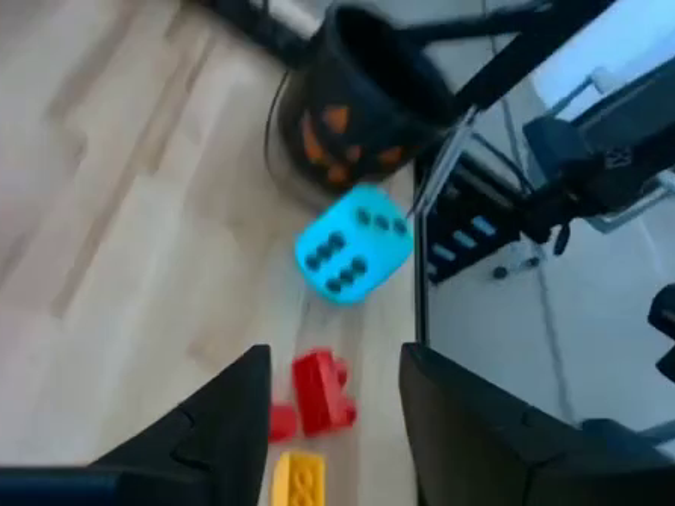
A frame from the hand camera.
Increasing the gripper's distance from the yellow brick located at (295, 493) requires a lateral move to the right.
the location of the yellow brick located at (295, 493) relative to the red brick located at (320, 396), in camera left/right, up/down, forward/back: 1.9 cm left, 5.8 cm down and 3.8 cm back
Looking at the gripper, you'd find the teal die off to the right in this shot.
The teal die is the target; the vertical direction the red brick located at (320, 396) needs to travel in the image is up.
